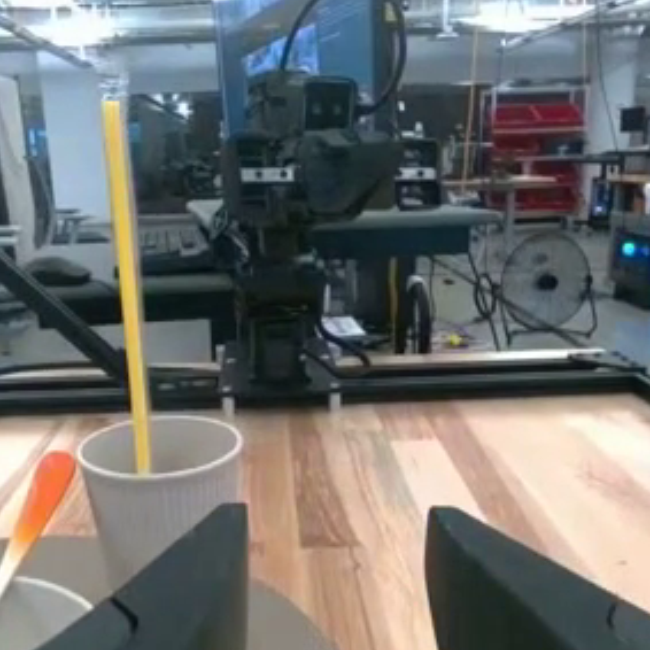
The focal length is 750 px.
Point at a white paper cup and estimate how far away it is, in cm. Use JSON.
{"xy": [152, 506], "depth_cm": 34.3}
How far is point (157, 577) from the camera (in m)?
0.081
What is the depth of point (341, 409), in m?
0.740
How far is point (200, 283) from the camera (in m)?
1.082
